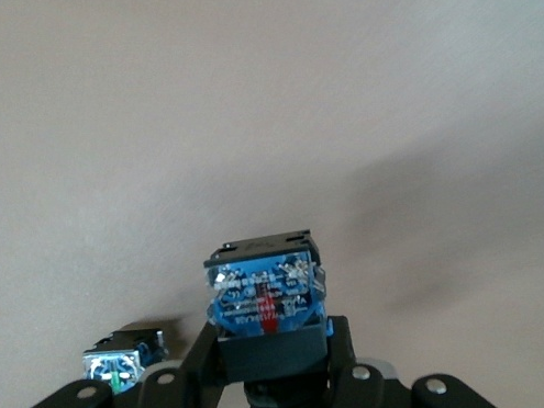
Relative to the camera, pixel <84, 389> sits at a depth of 11.3 centimetres.
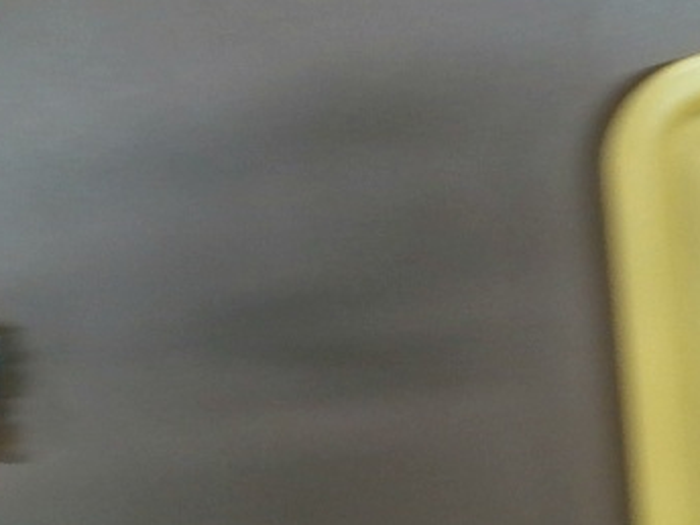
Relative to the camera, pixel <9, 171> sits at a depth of 37.5 centimetres.
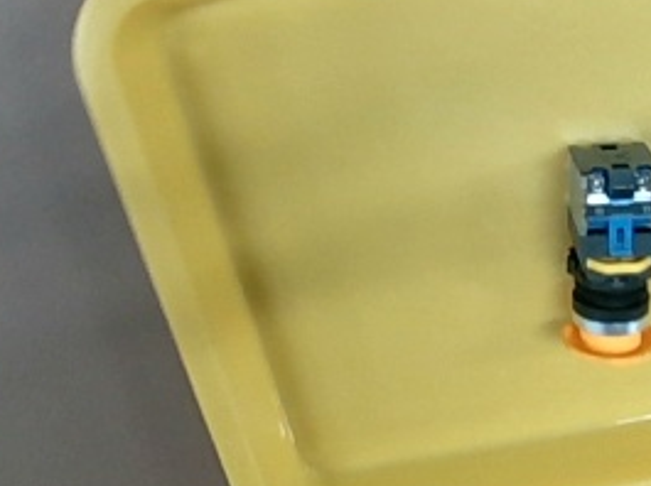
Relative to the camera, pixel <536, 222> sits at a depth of 37.7 centimetres.
